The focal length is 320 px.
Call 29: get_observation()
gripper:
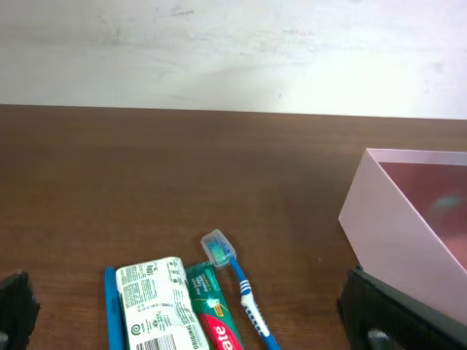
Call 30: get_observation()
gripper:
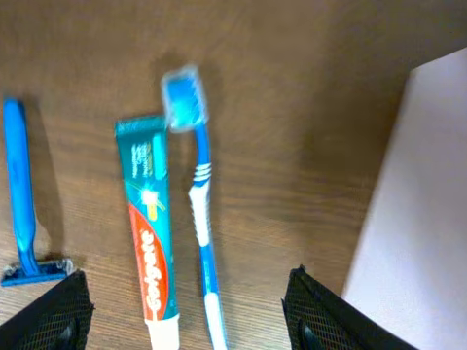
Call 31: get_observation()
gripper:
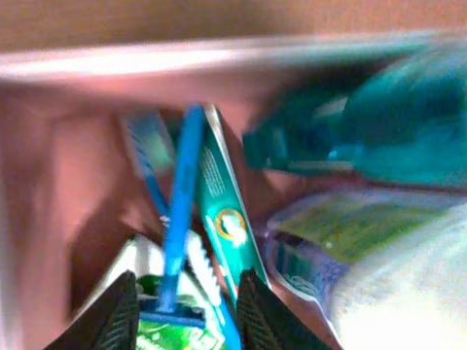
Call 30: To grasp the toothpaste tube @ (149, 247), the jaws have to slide left.
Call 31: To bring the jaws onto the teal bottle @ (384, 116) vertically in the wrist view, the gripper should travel 0.049 metres up.
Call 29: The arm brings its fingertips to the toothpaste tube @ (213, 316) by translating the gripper 0.018 metres to the right, 0.130 metres down and 0.098 metres forward.
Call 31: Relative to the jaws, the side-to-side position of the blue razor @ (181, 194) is 0.004 metres to the left.
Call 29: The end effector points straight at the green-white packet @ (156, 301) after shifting 0.025 metres to the left and 0.115 metres down.
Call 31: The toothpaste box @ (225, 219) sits 0.075 metres from the gripper's fingertips.
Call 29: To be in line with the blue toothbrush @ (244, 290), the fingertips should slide 0.046 metres to the right.
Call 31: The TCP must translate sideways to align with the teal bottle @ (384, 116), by 0.055 metres to the right.
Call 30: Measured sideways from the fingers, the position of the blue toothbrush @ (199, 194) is 0.006 metres to the right.
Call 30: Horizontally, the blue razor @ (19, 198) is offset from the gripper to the left.
